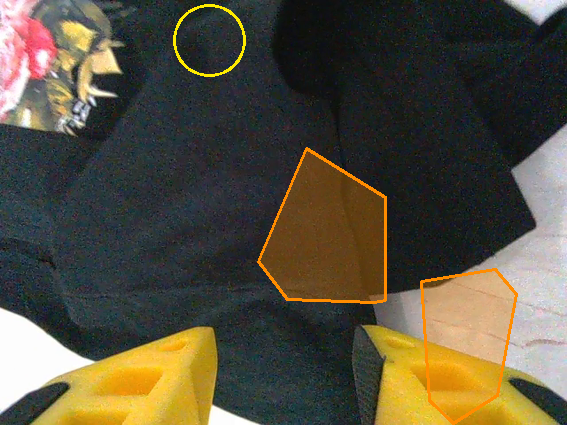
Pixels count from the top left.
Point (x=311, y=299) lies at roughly 14cm from the camera.
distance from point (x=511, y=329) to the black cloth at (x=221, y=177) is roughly 12cm
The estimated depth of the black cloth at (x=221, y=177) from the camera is 13cm.
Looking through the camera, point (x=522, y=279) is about 13cm away.
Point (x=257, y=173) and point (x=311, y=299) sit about 5cm from each other.
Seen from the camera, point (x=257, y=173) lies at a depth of 13cm.
